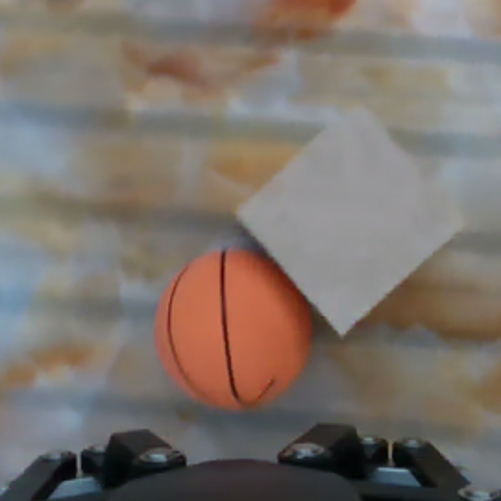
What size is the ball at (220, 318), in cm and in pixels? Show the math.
Real size: about 5.8 cm
Edge pixels: (177, 275), (287, 385)
Size in the image = sqrt((287 - 177)^2 + (385 - 275)^2) = 156 px
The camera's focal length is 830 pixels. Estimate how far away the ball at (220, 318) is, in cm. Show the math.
Distance from the camera = focal length * real size / size in the image = 830 * 5.8 / 156 = 30.9 cm
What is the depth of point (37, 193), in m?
0.366
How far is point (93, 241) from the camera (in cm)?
36.3
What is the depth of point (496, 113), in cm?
35.1
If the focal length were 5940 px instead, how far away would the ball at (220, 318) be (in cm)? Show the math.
Distance from the camera = focal length * real size / size in the image = 5940 * 5.8 / 156 = 220.8 cm
